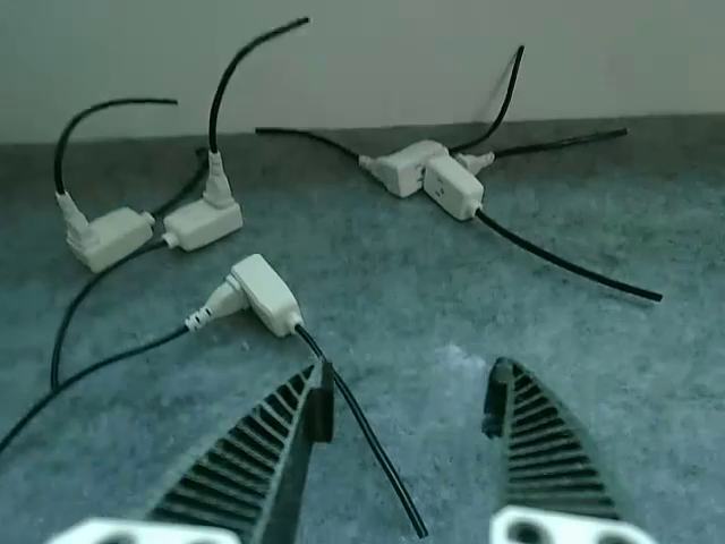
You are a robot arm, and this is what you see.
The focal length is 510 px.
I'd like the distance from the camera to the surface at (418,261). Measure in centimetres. About 33 centimetres
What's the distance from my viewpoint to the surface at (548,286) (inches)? About 12 inches
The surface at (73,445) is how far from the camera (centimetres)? About 25 centimetres
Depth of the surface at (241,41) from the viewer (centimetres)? About 42 centimetres
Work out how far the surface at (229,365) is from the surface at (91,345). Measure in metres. About 0.09 metres
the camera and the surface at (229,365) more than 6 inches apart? Yes
